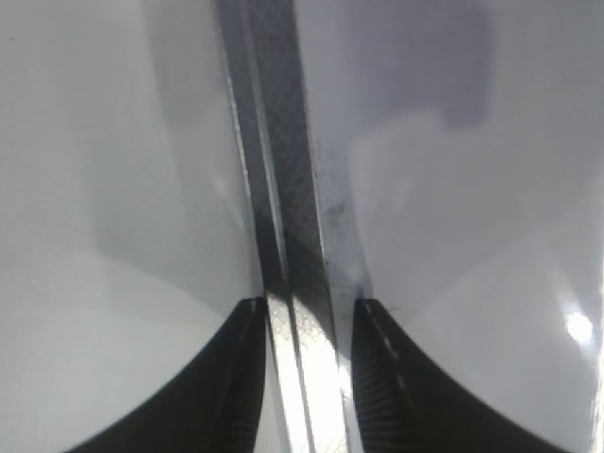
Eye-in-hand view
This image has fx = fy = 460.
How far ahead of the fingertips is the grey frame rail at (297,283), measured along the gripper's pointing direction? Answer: Around 0.2 in.
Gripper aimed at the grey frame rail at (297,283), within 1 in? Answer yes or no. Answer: Yes.
